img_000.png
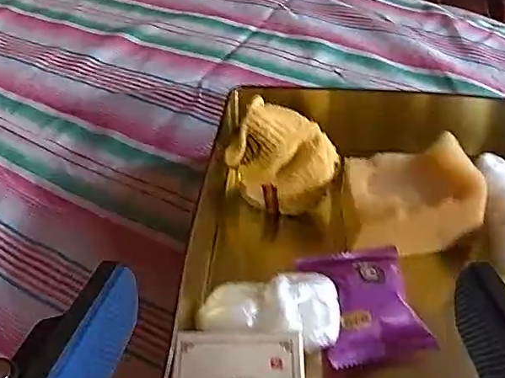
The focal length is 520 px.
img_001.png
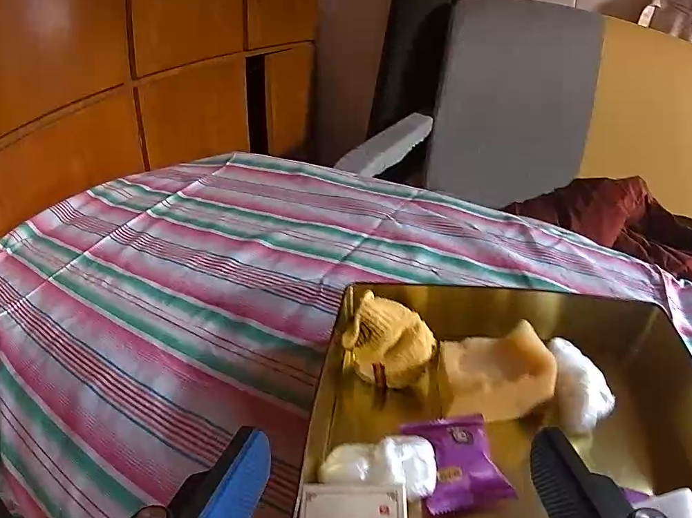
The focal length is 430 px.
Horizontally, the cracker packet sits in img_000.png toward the right.
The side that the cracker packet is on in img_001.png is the right.
